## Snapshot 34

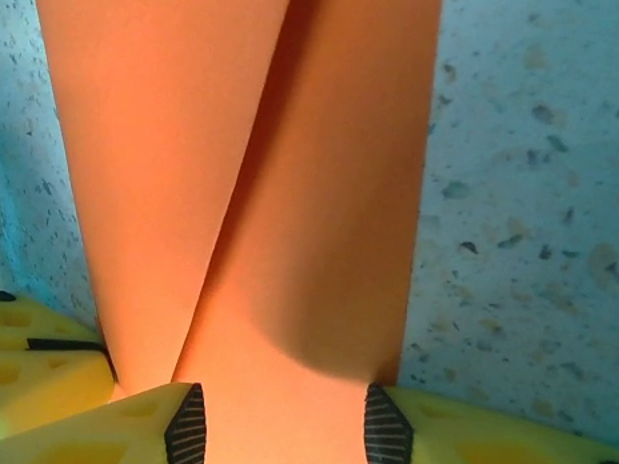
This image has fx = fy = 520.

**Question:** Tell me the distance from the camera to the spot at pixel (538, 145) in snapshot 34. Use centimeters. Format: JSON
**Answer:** {"value_cm": 6}

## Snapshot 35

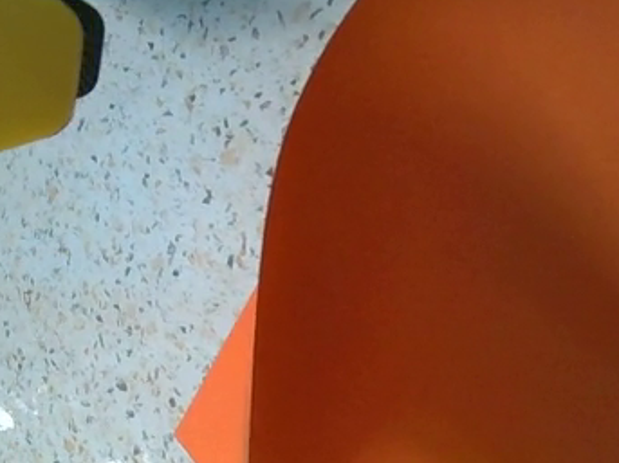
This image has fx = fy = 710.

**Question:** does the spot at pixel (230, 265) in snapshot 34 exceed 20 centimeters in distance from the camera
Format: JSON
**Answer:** {"value": false}

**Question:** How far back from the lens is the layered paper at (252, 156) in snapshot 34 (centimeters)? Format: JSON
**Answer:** {"value_cm": 9}

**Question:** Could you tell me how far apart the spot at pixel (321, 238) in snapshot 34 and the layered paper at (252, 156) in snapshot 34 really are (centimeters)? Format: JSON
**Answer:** {"value_cm": 2}

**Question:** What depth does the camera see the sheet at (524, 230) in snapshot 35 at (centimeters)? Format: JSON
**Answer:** {"value_cm": 12}

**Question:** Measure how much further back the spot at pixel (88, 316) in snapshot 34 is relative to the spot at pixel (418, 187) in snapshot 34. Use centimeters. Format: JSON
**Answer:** {"value_cm": 8}

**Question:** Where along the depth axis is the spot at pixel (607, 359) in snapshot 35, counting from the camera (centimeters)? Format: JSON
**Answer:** {"value_cm": 11}

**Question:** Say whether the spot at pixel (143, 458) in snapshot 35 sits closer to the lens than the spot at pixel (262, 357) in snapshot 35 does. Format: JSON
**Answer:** {"value": false}

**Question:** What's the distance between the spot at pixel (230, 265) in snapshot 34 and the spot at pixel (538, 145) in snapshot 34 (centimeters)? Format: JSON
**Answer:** {"value_cm": 6}

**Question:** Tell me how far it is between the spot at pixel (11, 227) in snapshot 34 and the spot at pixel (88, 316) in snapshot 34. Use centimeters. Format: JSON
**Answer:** {"value_cm": 5}

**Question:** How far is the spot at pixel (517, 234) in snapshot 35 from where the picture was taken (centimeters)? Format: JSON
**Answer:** {"value_cm": 12}

